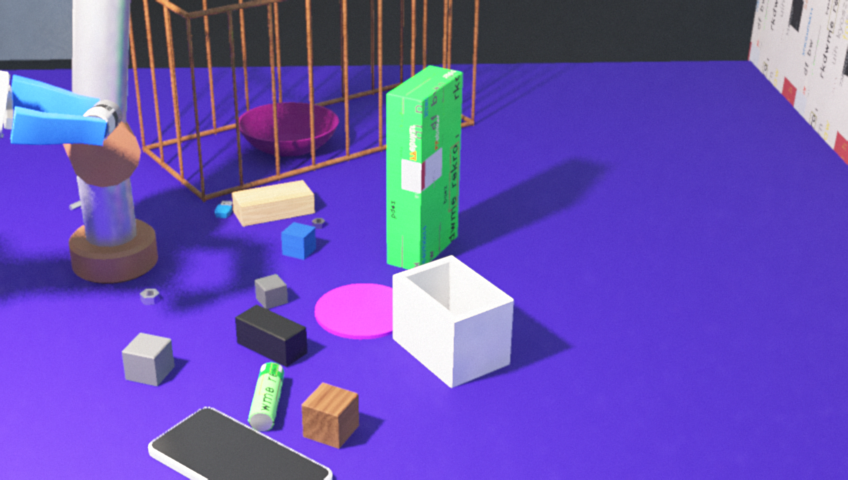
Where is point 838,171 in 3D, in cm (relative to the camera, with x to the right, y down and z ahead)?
(51.0, -8.4, 140.5)

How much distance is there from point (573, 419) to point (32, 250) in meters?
0.607

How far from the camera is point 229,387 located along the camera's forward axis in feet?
3.284

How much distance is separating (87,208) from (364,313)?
0.295m

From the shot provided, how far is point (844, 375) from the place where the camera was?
1030 mm

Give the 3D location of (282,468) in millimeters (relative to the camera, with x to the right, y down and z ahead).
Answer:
(-111, 179, 896)

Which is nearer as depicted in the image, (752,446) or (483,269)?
(752,446)

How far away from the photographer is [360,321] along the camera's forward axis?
42.86 inches

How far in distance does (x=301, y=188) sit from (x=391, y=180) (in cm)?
17.7

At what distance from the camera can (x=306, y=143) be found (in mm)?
1383

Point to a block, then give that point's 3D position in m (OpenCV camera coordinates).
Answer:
[271,335], at (-0.136, 0.085, 1.022)

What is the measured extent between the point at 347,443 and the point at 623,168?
2.016ft

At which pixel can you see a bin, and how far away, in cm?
[445,333], 98.8 cm

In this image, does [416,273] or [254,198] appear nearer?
[416,273]

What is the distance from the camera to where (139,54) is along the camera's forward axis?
3.649 m

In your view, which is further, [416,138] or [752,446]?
[416,138]

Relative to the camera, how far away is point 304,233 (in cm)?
119.3

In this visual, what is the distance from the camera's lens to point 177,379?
1010mm

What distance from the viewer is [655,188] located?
4.450 feet
